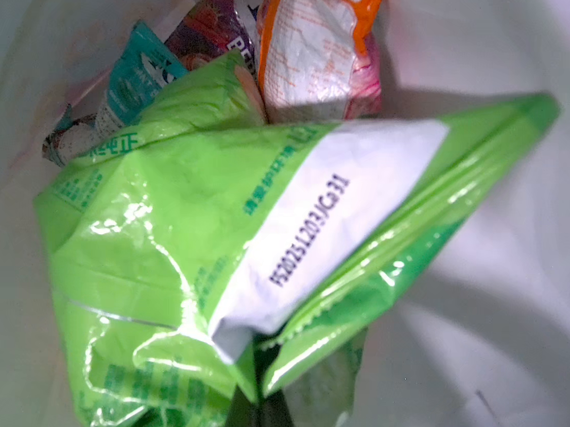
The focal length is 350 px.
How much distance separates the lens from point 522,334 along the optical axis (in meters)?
0.171

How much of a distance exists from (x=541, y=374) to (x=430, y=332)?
45 millimetres

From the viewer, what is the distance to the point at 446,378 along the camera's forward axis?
178 millimetres

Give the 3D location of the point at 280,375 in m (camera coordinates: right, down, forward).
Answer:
(-0.002, 0.036, 0.086)

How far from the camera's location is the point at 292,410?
3.77 inches

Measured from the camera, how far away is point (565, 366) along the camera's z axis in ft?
0.531

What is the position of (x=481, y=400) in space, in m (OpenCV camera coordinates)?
(0.087, 0.078, 0.170)

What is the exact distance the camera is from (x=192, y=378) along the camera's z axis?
0.324ft

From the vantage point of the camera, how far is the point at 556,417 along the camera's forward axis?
15.8 cm

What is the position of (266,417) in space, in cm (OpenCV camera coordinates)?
(-0.5, 4.2, 7.9)

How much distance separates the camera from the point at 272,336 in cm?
9.1

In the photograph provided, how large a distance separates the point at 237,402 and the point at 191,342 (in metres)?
0.022

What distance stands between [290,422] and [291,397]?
0.060ft

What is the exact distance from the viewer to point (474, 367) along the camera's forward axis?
0.575 ft

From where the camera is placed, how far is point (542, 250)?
178 millimetres
